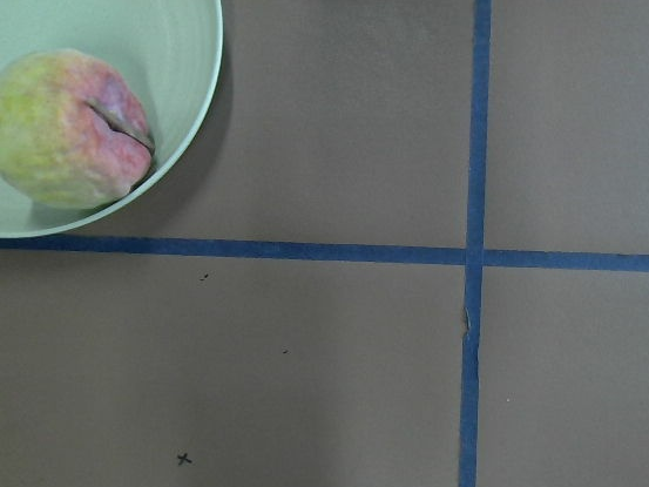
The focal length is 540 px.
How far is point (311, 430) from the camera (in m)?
0.319
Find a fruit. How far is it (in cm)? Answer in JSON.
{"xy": [76, 147], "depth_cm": 25.4}
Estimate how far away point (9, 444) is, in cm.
31.6
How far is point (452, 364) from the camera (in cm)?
32.0
